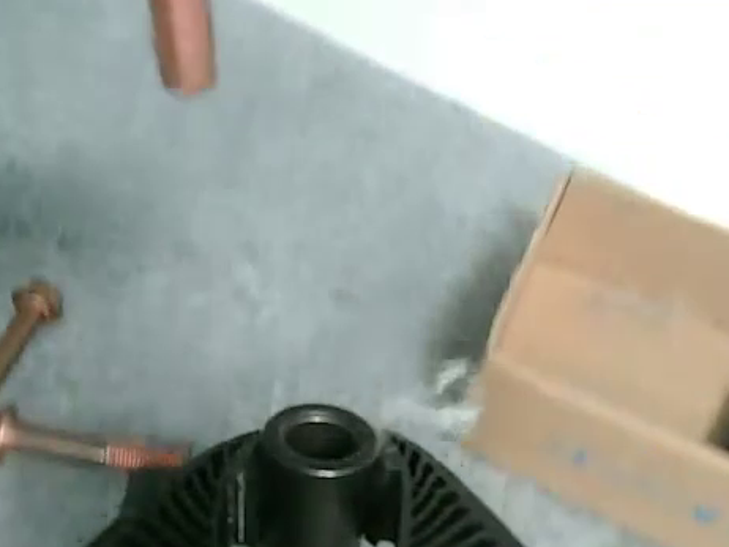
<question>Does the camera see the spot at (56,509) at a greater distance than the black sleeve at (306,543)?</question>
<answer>yes</answer>
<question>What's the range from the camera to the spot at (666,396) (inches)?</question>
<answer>approximately 12.8 inches</answer>
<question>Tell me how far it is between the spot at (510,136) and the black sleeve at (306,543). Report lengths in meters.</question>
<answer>approximately 0.431 meters</answer>
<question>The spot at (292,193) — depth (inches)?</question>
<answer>approximately 15.7 inches</answer>
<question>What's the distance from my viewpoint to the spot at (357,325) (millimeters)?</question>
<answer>approximately 326 millimeters</answer>
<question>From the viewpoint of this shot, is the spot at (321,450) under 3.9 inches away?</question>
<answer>no</answer>
